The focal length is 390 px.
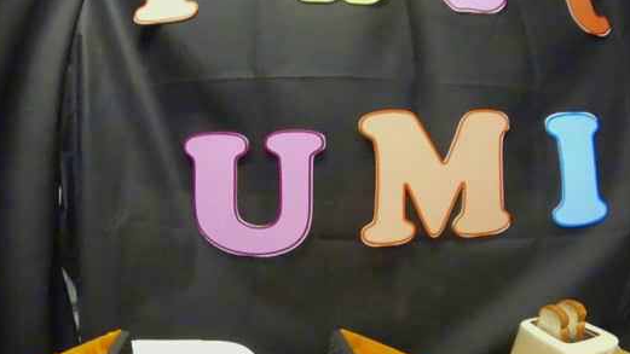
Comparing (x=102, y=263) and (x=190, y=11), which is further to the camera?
(x=190, y=11)

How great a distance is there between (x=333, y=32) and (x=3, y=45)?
2.193 ft

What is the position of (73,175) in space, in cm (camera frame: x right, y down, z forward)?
(-51.5, 0.0, 71.4)

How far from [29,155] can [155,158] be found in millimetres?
277

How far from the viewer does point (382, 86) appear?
75.8 cm

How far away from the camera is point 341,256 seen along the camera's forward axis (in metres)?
0.760

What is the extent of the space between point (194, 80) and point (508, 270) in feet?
2.737

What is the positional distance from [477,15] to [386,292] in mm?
712

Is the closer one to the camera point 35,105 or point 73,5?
point 35,105

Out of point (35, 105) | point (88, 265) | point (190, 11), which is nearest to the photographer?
point (35, 105)

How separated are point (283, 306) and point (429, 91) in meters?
0.581

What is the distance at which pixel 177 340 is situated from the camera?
762 mm

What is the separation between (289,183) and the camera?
2.518 ft

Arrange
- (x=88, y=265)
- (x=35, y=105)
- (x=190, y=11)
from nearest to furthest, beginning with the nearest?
(x=35, y=105) < (x=88, y=265) < (x=190, y=11)

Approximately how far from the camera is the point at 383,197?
0.743 metres

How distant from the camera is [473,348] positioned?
73.8 cm

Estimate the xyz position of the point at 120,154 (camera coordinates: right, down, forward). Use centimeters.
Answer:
(-42.5, -5.7, 77.1)

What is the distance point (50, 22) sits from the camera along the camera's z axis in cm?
65.8

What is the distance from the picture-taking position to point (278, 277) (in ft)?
2.510

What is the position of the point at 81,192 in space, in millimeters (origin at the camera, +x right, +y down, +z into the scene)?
(-488, 41, 708)

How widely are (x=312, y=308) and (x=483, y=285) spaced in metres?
0.368

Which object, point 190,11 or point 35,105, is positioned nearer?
point 35,105

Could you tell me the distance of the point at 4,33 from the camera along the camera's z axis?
488 millimetres
